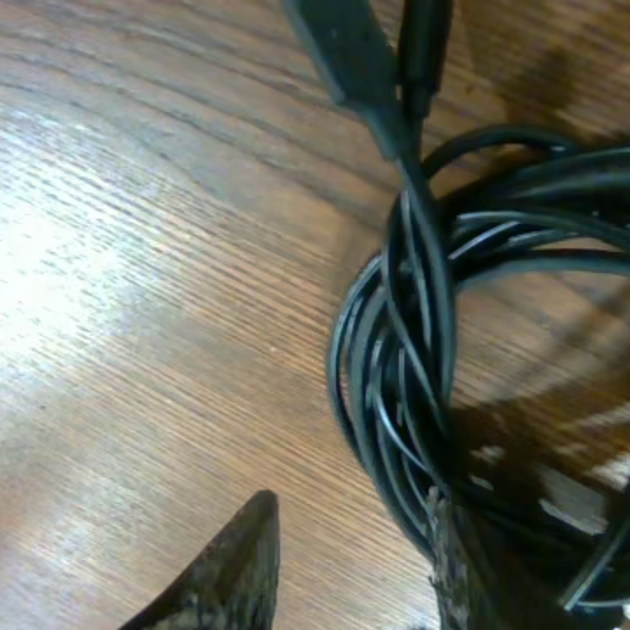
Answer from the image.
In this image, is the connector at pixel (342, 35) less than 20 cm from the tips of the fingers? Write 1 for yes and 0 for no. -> 1
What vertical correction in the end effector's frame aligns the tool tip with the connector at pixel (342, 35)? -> 7.4 cm up
